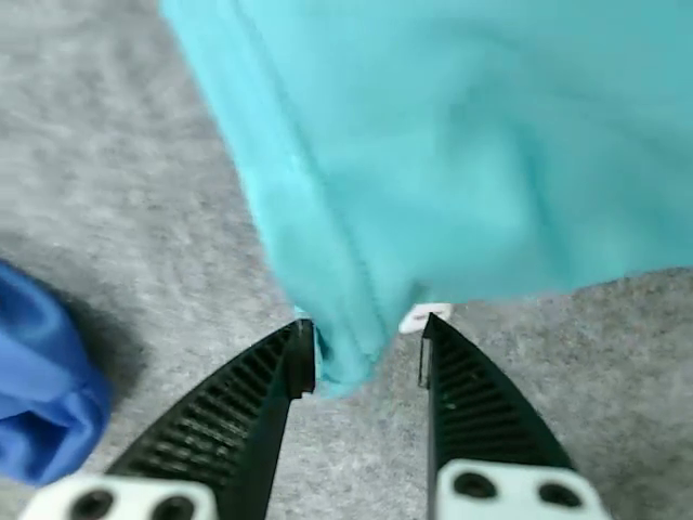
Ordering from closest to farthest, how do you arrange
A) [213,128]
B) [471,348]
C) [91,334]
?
1. [471,348]
2. [213,128]
3. [91,334]

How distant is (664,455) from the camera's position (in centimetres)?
16.5

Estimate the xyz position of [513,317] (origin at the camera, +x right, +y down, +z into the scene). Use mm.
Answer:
(56, 20, 153)

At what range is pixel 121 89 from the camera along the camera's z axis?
137 millimetres

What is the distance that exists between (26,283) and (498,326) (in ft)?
0.485

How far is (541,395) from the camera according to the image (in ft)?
0.528

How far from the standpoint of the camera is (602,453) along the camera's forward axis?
166 millimetres

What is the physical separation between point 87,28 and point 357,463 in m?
0.159

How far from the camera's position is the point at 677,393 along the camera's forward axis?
15.7 centimetres

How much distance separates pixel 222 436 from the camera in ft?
0.290

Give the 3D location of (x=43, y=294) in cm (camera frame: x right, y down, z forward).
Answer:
(-9.0, 1.2, 15.4)

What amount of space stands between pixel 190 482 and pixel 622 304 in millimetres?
131

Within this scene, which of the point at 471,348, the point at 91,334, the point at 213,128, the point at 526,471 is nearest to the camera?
the point at 526,471

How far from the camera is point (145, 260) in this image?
0.155m

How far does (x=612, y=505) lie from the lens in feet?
0.569

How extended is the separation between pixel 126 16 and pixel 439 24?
81 mm

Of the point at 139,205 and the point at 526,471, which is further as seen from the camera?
the point at 139,205

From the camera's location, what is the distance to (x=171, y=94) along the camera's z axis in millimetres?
137

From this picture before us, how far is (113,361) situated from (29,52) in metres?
0.098

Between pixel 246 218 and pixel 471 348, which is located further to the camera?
pixel 246 218

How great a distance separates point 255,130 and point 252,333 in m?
0.067

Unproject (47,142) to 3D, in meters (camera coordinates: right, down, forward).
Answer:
(-0.083, -0.032, 0.144)

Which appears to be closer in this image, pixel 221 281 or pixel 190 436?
pixel 190 436
